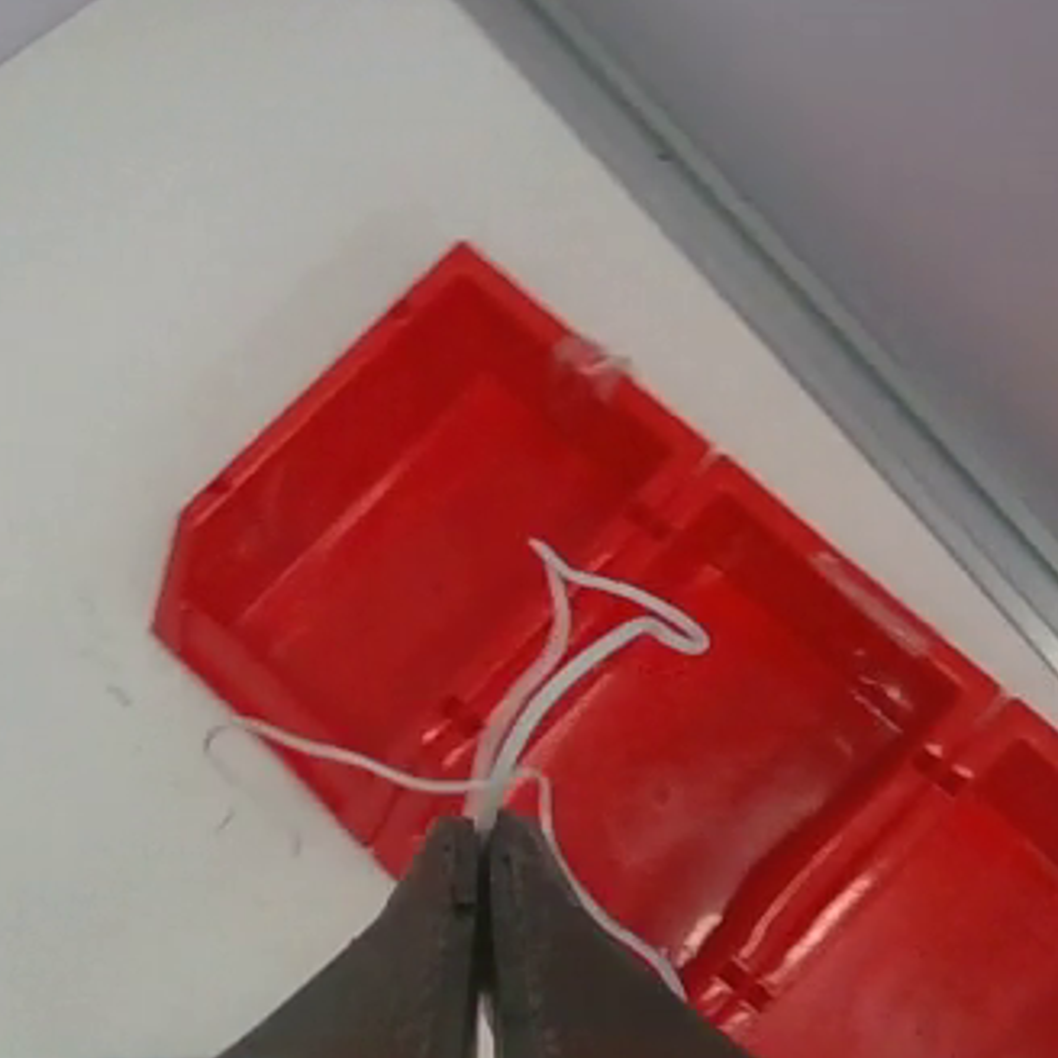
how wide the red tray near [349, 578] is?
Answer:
approx. 4.7 inches
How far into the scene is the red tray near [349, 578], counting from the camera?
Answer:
approx. 19.6 inches
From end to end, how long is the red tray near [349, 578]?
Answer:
approx. 7.0 inches
